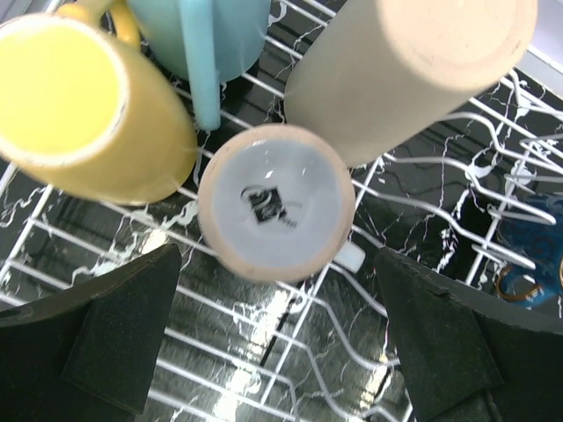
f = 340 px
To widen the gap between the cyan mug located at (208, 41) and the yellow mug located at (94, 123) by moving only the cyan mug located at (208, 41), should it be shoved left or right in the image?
Right

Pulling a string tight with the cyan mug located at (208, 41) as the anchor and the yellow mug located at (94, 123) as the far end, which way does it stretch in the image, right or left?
Left

